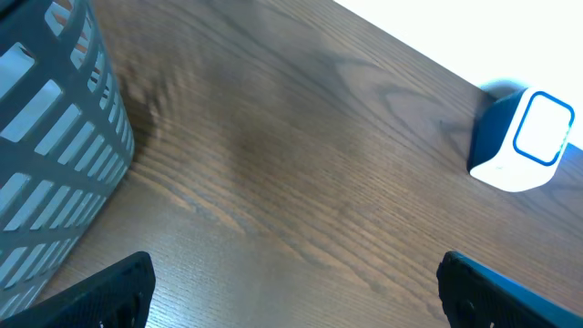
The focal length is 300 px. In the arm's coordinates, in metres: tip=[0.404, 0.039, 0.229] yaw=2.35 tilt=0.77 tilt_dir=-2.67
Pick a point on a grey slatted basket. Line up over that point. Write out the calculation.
Grey slatted basket: pixel (66, 128)
Where the gripper would land: (228, 251)
Offset right in the image ≈ -0.117 m
Offset up in the image ≈ 0.076 m
Image right, in the arm's axes = (cos(yaw), sin(yaw)) = (cos(2.35), sin(2.35)) = (-0.703, 0.711)
Image up, in the arm's axes = (-sin(yaw), cos(yaw)) = (-0.711, -0.703)
Move = offset right × image right + offset up × image up = -0.117 × (-0.703, 0.711) + 0.076 × (-0.711, -0.703) = (0.028, -0.137) m
Target = tip + move = (0.404, 0.039) + (0.028, -0.137) = (0.432, -0.098) m
Length of the move = √(0.028² + (-0.137)²) = 0.140 m
Lined up before moving (within 0.02 m)? 0.140 ≥ 0.02, so no
